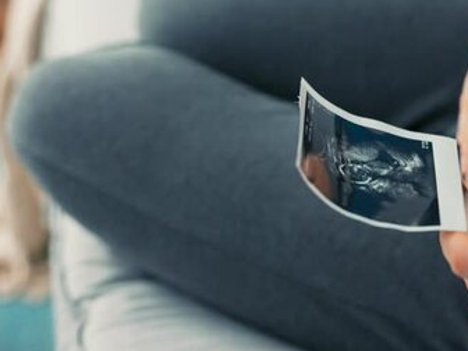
From this vantage point, how far off is the ultrasound photo at (379, 169) in millimeters? Format: JSON
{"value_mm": 792}

